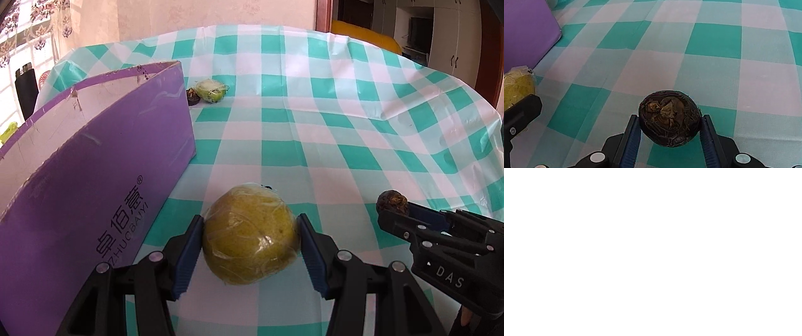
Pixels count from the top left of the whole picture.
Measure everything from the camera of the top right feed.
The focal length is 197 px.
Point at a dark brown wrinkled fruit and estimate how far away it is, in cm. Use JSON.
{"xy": [669, 118], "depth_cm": 10.7}
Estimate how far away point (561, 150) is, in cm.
14.3
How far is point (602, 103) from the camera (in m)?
0.172
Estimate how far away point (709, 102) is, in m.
0.155
